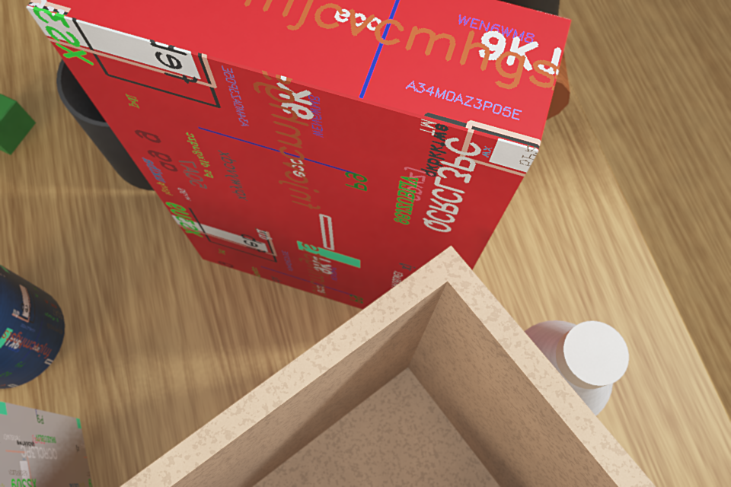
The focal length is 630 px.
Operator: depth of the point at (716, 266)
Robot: 1.457 metres.
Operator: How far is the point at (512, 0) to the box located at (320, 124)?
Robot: 0.151 metres.
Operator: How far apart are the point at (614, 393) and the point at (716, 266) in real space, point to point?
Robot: 1.176 metres.
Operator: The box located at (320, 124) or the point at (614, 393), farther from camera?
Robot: The point at (614, 393).
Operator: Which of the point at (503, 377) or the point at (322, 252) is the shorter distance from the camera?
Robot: The point at (503, 377).
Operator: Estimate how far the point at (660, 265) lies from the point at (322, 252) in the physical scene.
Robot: 1.283 metres.
